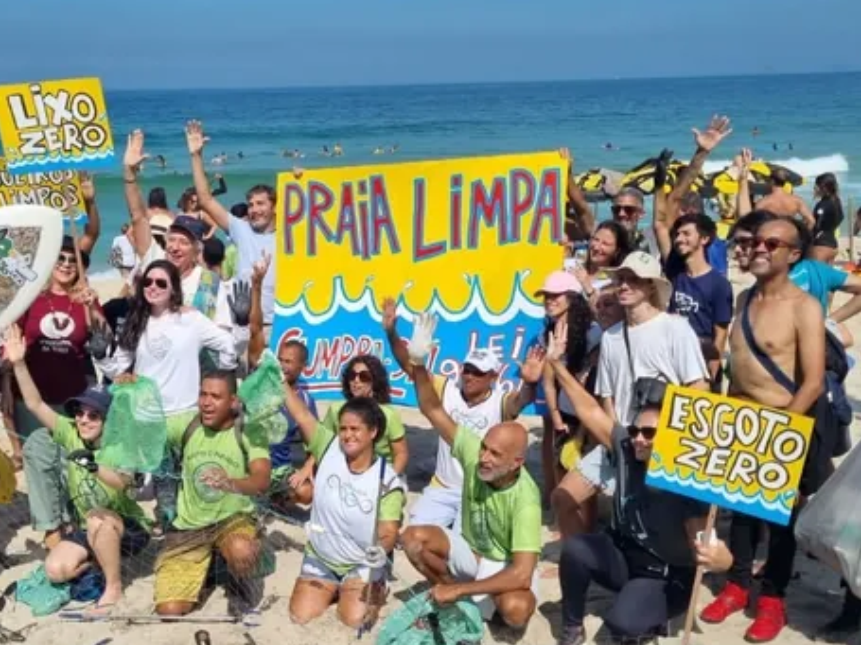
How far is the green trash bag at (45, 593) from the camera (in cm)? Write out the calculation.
Opposite edges: (20, 577), (60, 609)
Actual size ≈ 27.5 cm
Apparent size = sqrt((60 - 20)^2 + (609 - 577)^2) = 51 px
Focal length ≈ 1110 px
Depth = focal length * actual size / apparent size = 1110 * 27.5 / 51 = 598.5 cm
